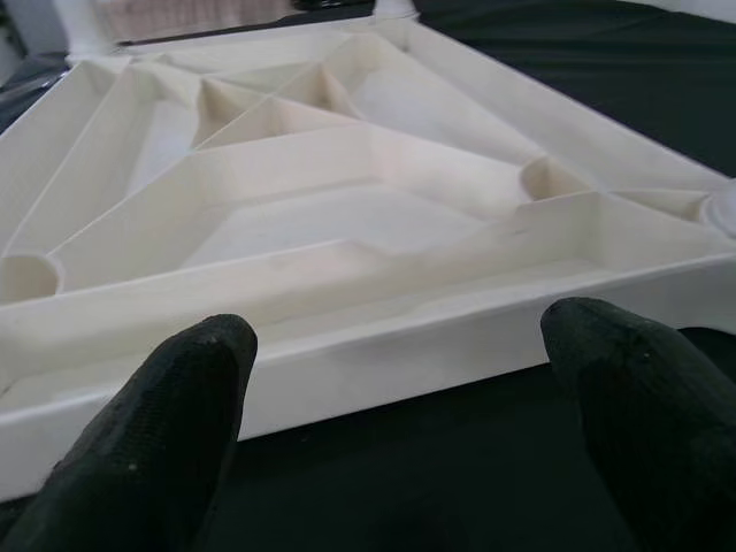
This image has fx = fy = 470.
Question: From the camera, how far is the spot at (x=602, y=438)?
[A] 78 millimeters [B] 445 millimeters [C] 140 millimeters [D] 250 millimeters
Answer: A

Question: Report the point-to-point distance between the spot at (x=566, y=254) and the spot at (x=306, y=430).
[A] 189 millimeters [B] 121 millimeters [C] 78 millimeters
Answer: B

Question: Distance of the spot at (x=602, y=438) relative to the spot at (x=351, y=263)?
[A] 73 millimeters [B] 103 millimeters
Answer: B

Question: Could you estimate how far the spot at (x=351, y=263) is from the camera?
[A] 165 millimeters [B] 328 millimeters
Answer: A

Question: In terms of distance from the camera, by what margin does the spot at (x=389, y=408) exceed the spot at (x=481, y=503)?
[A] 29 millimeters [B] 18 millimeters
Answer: A

